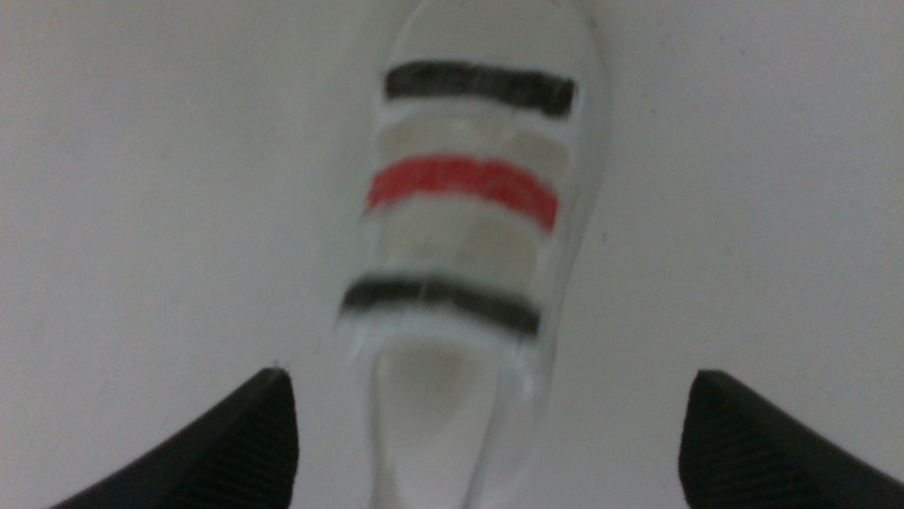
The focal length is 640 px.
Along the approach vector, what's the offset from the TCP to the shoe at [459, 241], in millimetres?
18
